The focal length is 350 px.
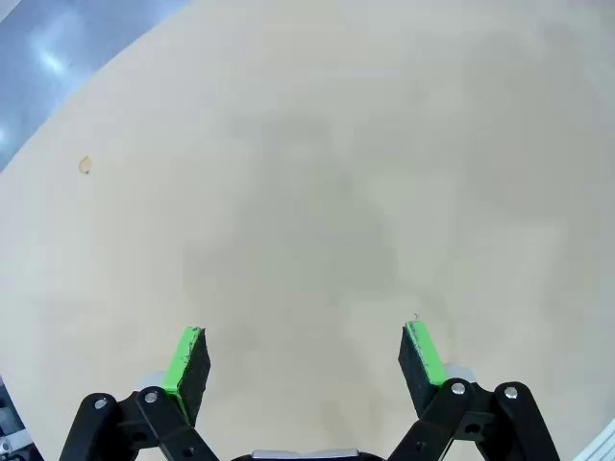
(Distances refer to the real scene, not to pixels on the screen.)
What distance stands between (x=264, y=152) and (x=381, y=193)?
9.7 centimetres

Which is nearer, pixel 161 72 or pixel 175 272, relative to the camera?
pixel 175 272

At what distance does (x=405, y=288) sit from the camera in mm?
247

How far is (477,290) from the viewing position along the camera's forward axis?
241 millimetres

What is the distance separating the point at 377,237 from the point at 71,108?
343mm

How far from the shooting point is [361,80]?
271mm

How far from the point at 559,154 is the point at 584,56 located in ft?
0.481

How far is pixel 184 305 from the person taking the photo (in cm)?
26.2

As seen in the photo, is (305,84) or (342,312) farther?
(305,84)

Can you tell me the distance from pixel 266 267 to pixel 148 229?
10.8 cm

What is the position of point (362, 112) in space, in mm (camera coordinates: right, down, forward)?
(45, -99, 267)

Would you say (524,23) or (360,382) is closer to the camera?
(360,382)

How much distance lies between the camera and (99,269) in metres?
0.273

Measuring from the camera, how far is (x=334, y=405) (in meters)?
0.241

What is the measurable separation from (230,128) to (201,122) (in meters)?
0.028

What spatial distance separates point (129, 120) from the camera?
28.9cm

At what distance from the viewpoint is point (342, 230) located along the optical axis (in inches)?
10.12

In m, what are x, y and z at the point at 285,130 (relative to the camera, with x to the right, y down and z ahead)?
(-0.017, -0.085, 0.271)

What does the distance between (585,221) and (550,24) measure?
0.221 m

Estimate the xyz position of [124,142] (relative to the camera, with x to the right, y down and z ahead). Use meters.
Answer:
(-0.170, -0.087, 0.286)

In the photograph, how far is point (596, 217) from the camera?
0.773 ft
